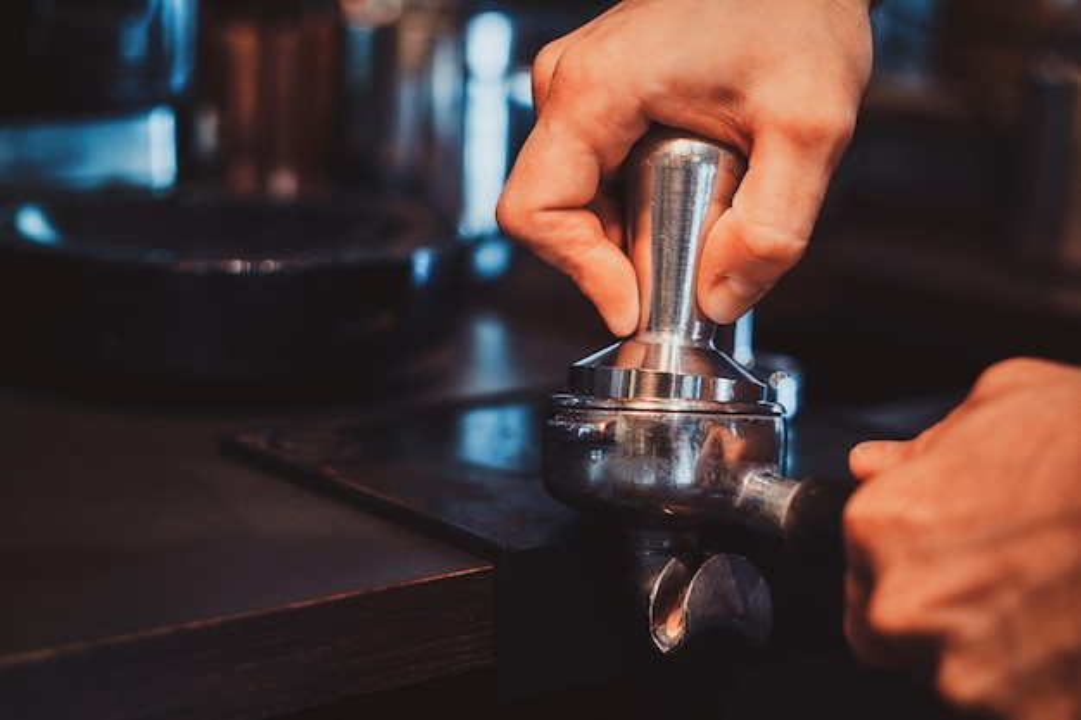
please estimate depth for the black portafilter handle at pixel 817,517
[cm] Round it. Write numbers in words.
=> sixty-seven centimetres
please estimate depth for the tamper handle at pixel 676,227
[cm] Round it. Write numbers in words.
=> seventy-five centimetres
please estimate depth for the point at 769,261
[cm] Round it. Write numbers in words.
=> seventy-three centimetres
